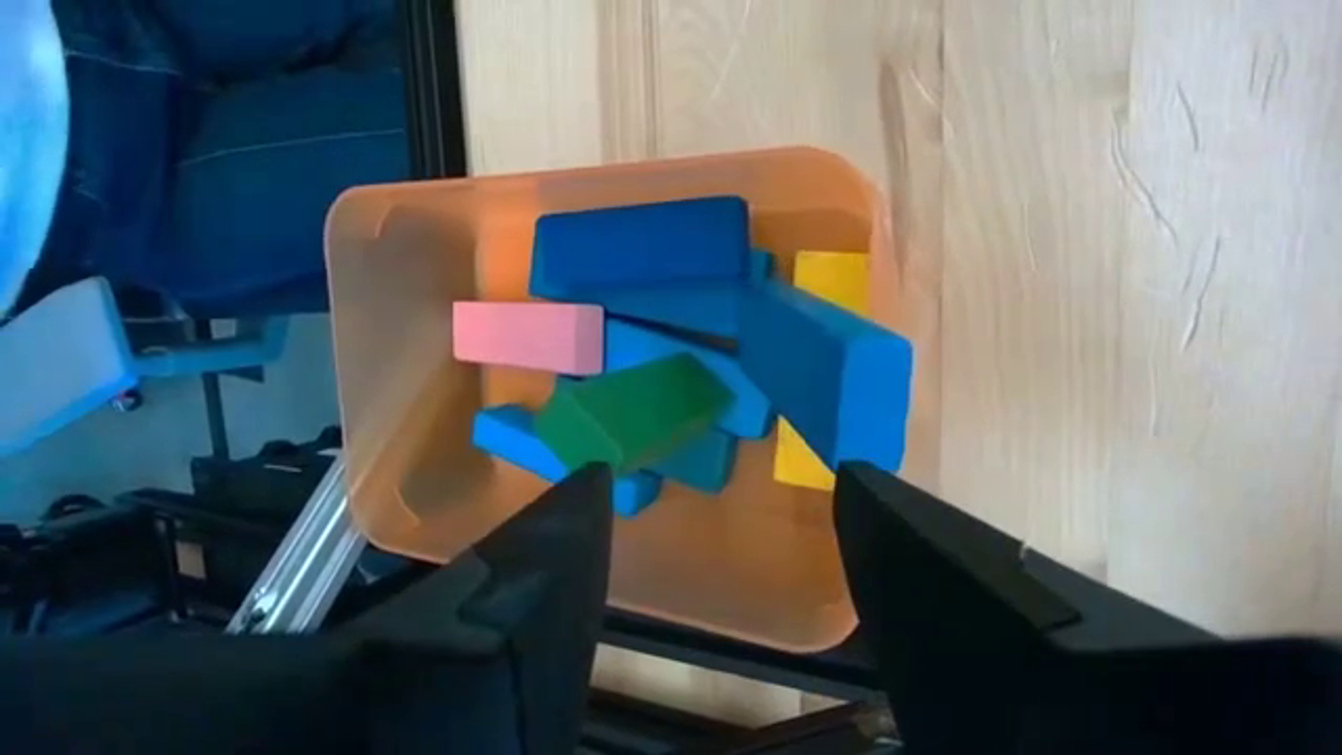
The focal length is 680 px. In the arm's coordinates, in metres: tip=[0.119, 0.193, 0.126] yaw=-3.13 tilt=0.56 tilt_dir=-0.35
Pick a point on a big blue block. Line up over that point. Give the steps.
Big blue block: at (827, 378)
Spot straight below the gripper: (815, 437)
Offset right in the picture ~ 0.002 m
Offset up in the picture ~ 0.012 m
Picture right, in the arm's axes = (cos(yaw), sin(yaw)) = (cos(-3.13), sin(-3.13)) = (-1.000, -0.012)
Picture up, in the arm's axes = (-sin(yaw), cos(yaw)) = (0.012, -1.000)
Move = offset right * picture right + offset up * picture up = 0.002 * (-1.000, -0.012) + 0.012 * (0.012, -1.000) = (-0.002, -0.012) m
Goal = tip + move = (0.119, 0.193) + (-0.002, -0.012) = (0.117, 0.181) m
Distance to move = sqrt((-0.002)**2 + (-0.012)**2) = 0.012 m
Lined up before moving (within 0.02 m)? 0.012 < 0.02, so yes
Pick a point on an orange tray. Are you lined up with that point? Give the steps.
Orange tray: at (388, 334)
Spot straight below the gripper: (815, 437)
Offset right in the picture ~ -0.172 m
Offset up in the picture ~ 0.009 m
Picture right, in the arm's axes = (cos(yaw), sin(yaw)) = (cos(-3.13), sin(-3.13)) = (-1.000, -0.012)
Picture up, in the arm's axes = (-sin(yaw), cos(yaw)) = (0.012, -1.000)
Move = offset right * picture right + offset up * picture up = -0.172 * (-1.000, -0.012) + 0.009 * (0.012, -1.000) = (0.172, -0.007) m
Goal = tip + move = (0.119, 0.193) + (0.172, -0.007) = (0.291, 0.186) m
Distance to move = sqrt(0.172**2 + (-0.007)**2) = 0.172 m
Lined up (within 0.02 m)? 0.172 >= 0.02, so no
